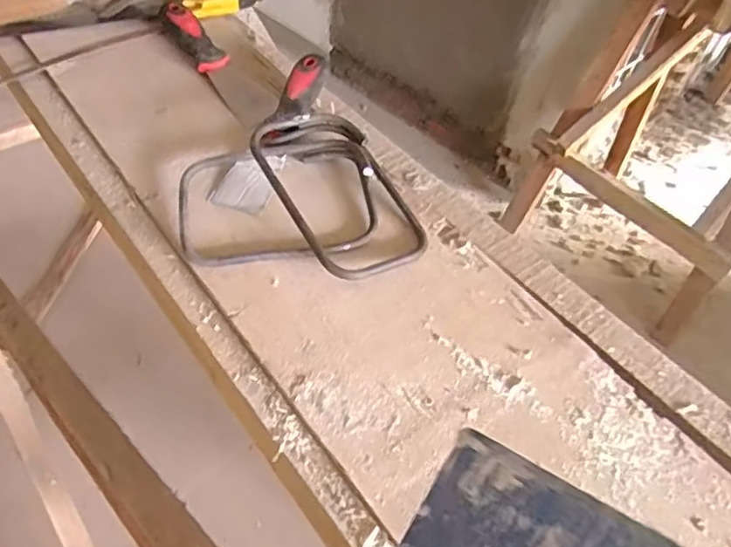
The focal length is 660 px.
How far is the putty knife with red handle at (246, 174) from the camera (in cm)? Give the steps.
Opposite edges: (326, 59), (228, 208)
True size ≈ 16.2 cm
Size in the image = √((326 - 228)² + (208 - 59)²) = 178 px
Depth = focal length · true size / size in the image = 660 · 16.2 / 178 = 60.1 cm
